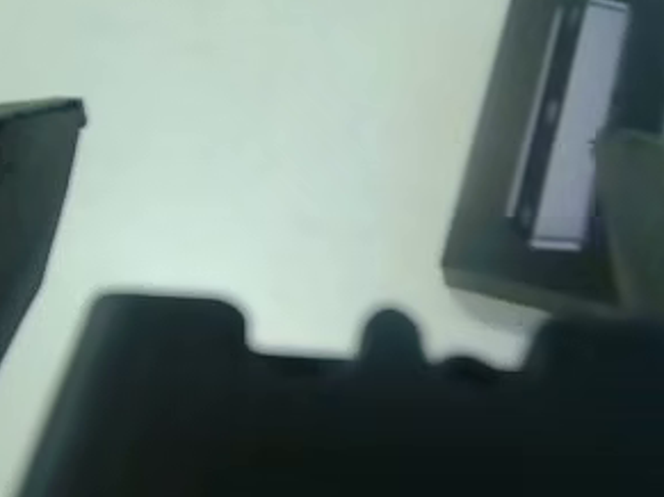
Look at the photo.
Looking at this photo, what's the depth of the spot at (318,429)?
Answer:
Depth: 52 millimeters.
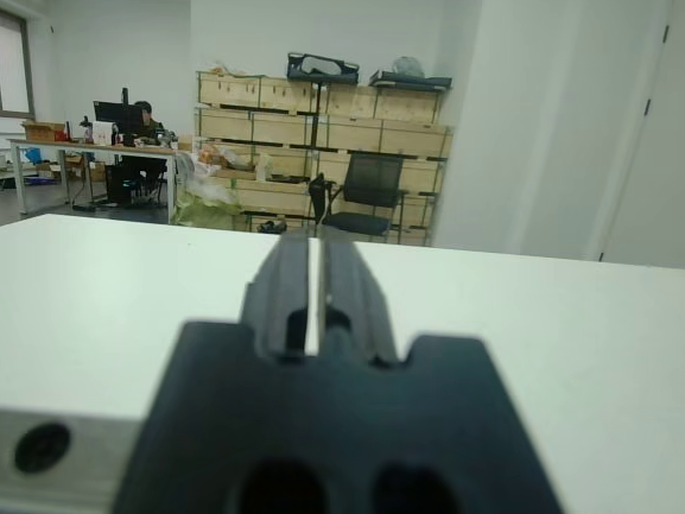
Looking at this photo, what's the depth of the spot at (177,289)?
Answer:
Depth: 376 millimeters.
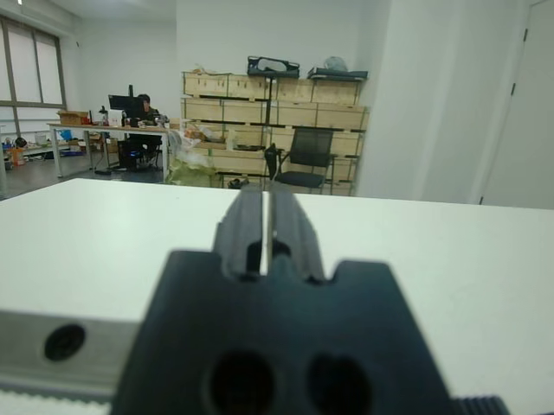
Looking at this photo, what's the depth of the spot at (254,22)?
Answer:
Depth: 2621 millimeters.
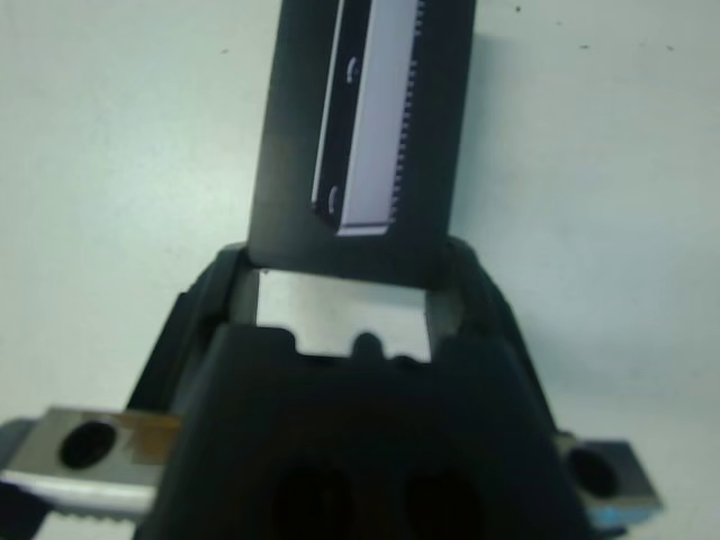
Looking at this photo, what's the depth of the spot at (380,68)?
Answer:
Depth: 96 millimeters.
